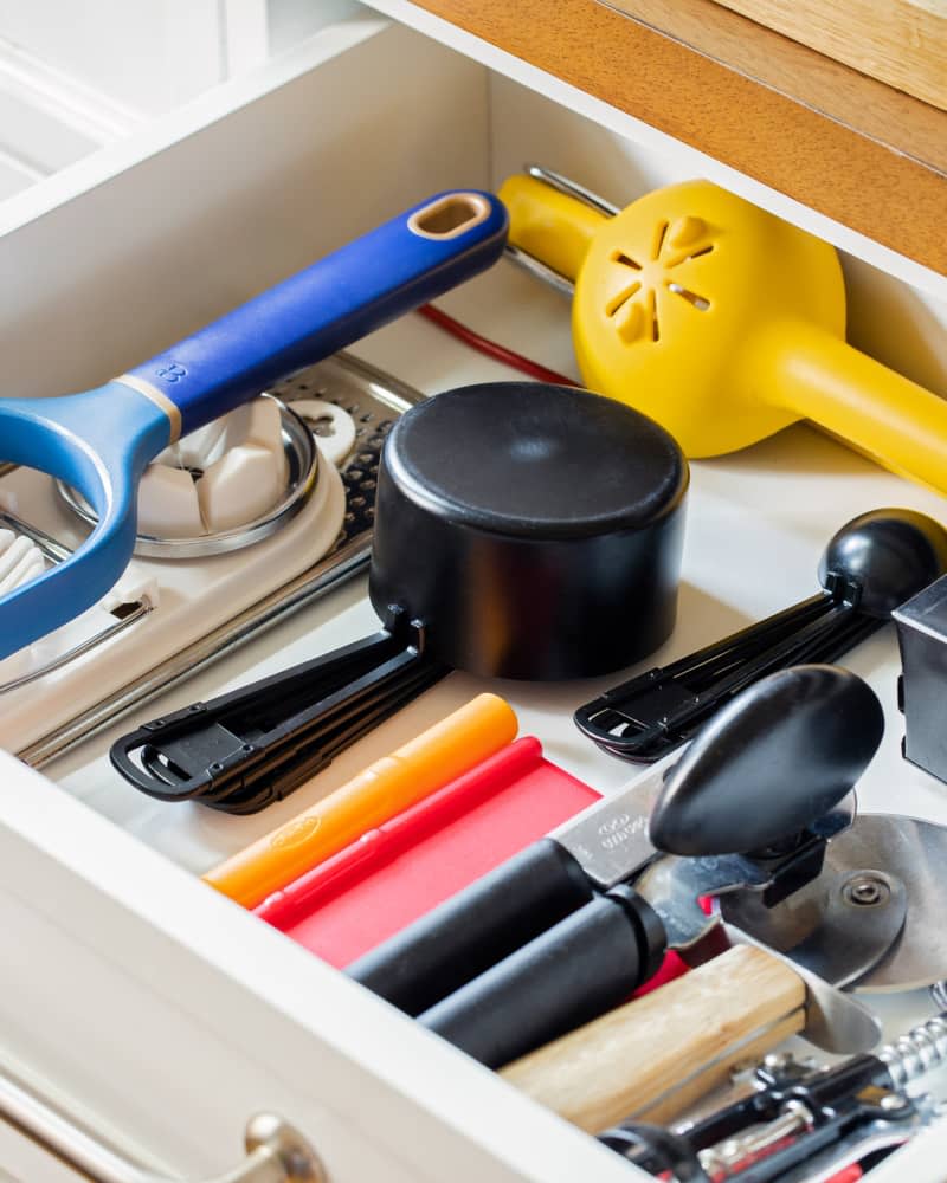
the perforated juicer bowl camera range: 95.3 cm
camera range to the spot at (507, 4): 91.5 cm
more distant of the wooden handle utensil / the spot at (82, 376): the spot at (82, 376)
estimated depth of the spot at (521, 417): 89.9 cm
